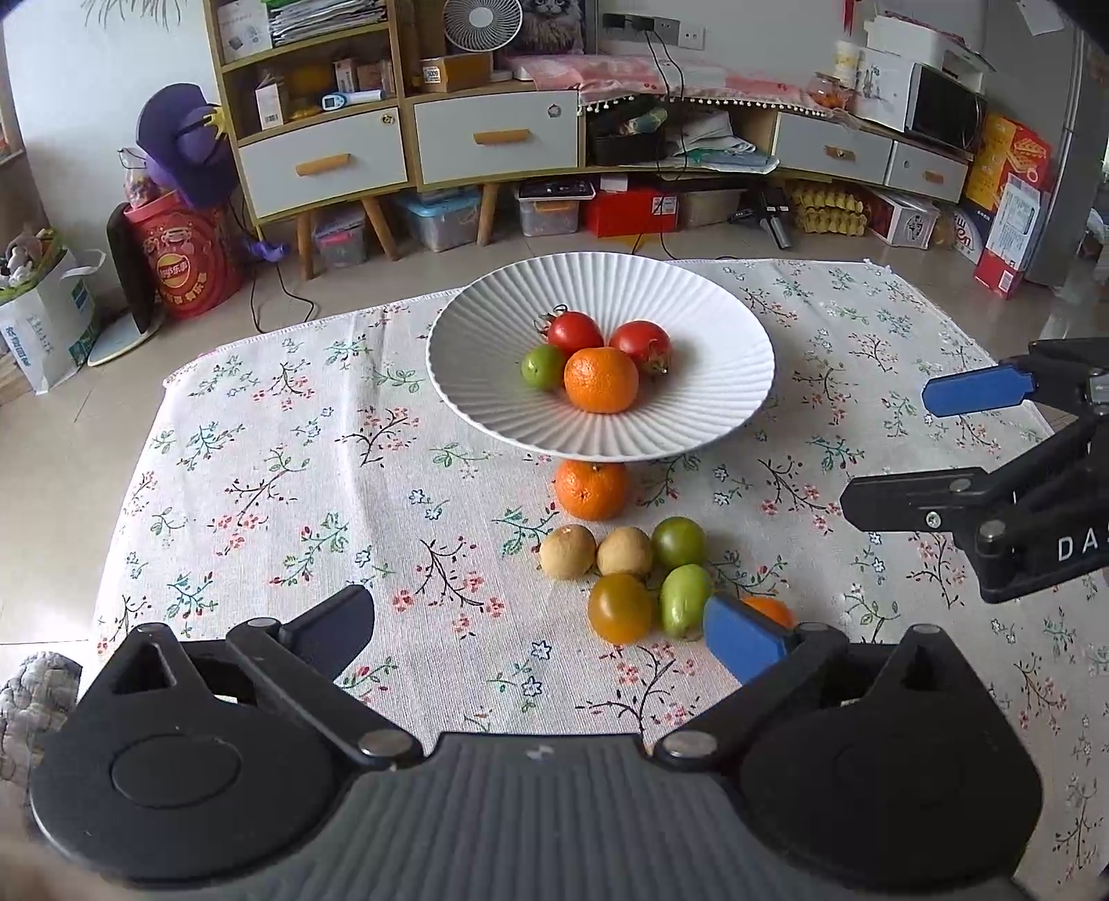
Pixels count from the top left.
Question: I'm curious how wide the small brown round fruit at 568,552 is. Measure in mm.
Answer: Somewhere near 26 mm.

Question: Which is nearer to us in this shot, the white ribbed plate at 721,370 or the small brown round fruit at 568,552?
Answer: the small brown round fruit

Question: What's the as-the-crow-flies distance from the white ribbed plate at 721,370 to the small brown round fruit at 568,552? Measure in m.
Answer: 0.155 m

